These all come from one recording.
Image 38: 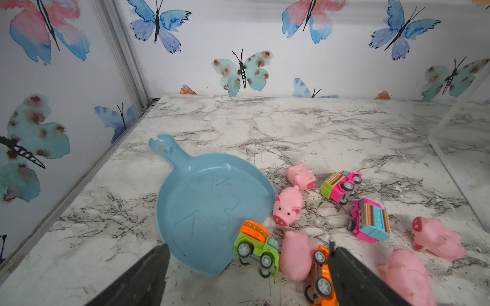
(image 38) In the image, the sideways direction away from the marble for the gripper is left.
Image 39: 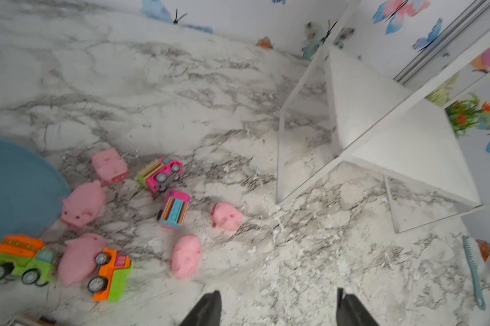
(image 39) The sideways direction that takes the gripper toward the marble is left.
